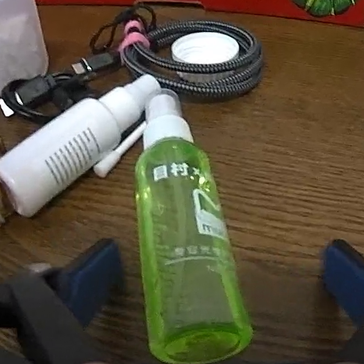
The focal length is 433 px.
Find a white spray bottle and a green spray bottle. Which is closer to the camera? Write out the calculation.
White spray bottle: at (74, 147), depth: about 18.3 cm
Green spray bottle: at (191, 237), depth: about 13.7 cm
Comparison: 13.7 < 18.3
Closer: green spray bottle
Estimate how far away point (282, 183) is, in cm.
20.0
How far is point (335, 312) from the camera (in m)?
0.149
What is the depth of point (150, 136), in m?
0.188
